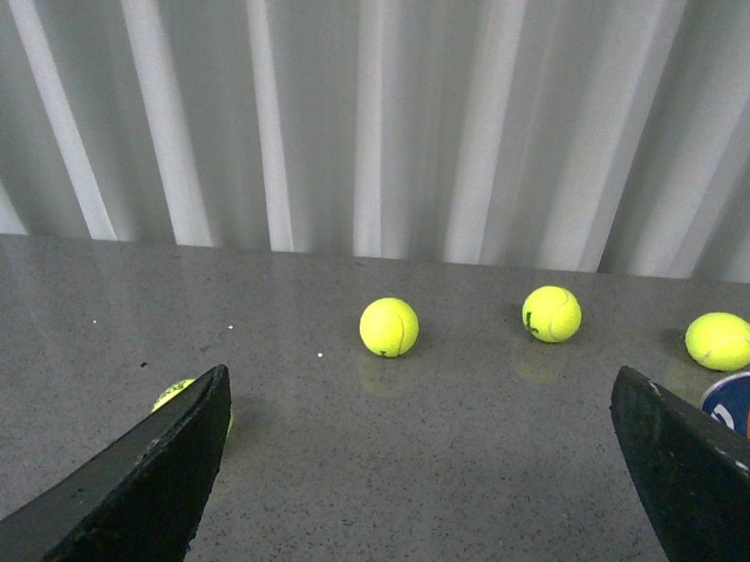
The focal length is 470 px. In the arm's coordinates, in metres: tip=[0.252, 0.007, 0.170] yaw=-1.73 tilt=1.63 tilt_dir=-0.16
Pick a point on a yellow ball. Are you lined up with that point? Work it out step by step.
Yellow ball: at (389, 324)
Going straight down, the gripper lands: below the image
Offset right in the image: about 0.014 m
Offset up in the image: about 0.362 m
Image right, in the arm's axes = (cos(yaw), sin(yaw)) = (cos(-1.73), sin(-1.73)) = (-0.159, -0.987)
Image up, in the arm's axes = (-sin(yaw), cos(yaw)) = (0.987, -0.159)
Move = offset right * image right + offset up * image up = 0.014 * (-0.159, -0.987) + 0.362 * (0.987, -0.159) = (0.355, -0.071) m
New position = tip + move = (0.252, 0.007) + (0.355, -0.071) = (0.607, -0.064) m
Distance to move = sqrt(0.355^2 + (-0.071)^2) = 0.362 m
Lined up (within 0.02 m)? 0.362 >= 0.02, so no
